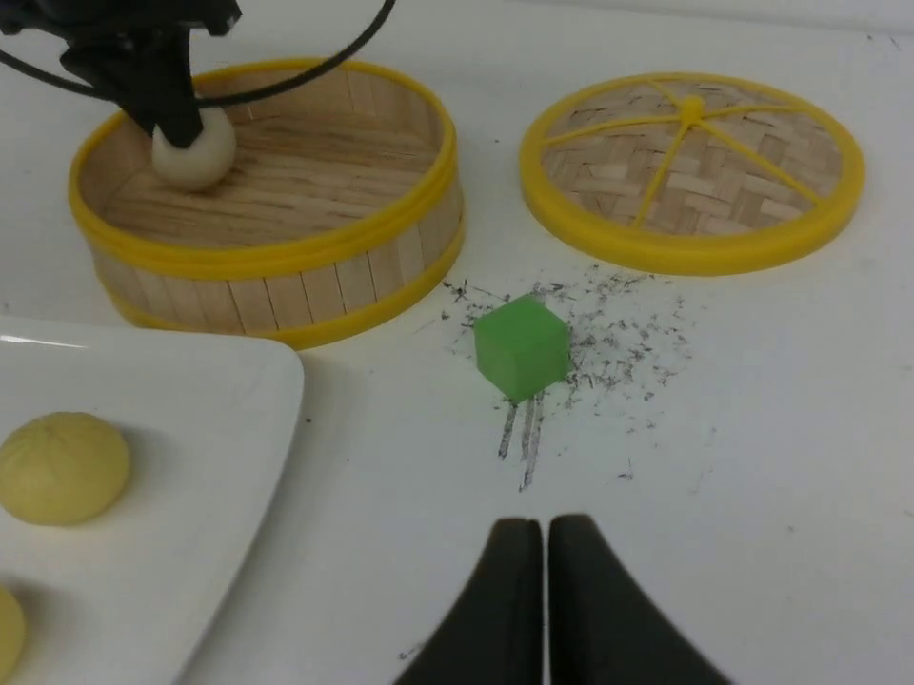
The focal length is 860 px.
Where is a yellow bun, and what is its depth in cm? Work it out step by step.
Location: (62, 464)
Endpoints: (60, 413), (60, 525)
Span in pixels = 525 - 413 = 112 px
Real span ≈ 4.9 cm
Distance from the camera = focal length × real span / span in pixels = 860 × 4.9 / 112 = 37.6 cm
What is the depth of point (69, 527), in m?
0.387
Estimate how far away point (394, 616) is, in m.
0.352
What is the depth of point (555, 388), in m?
0.444
